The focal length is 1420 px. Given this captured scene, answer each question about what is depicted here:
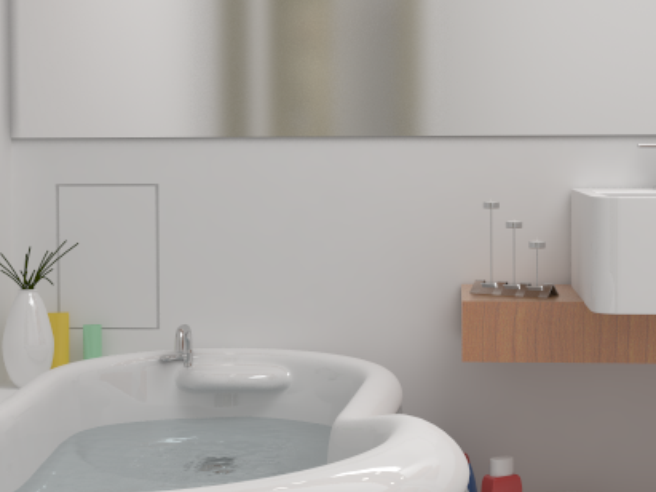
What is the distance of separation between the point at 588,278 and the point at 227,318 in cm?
90

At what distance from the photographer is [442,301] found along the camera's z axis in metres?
3.21

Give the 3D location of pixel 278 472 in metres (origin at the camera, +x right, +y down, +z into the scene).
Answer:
(-0.09, 0.41, 2.58)

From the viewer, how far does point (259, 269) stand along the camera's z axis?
3.24 metres

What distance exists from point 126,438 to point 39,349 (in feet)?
1.23

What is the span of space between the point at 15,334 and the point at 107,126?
516 mm

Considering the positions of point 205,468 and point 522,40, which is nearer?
point 205,468

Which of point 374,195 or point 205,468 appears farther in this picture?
point 374,195

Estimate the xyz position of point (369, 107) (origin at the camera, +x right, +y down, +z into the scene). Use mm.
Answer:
(94, -312, 3182)

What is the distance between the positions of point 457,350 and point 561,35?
74 cm

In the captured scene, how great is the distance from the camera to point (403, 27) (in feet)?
10.4

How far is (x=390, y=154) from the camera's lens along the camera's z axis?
3.19 m

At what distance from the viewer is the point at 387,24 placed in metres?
3.17

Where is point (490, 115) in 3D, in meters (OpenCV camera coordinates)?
(0.36, -0.29, 3.16)

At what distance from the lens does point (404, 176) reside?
3.19 meters

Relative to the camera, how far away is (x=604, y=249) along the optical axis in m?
2.63

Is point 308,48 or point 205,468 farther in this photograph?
point 308,48

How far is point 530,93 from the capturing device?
3148 millimetres

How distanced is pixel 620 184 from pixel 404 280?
527 millimetres

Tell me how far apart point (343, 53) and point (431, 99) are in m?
0.22

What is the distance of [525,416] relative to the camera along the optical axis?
3209 millimetres
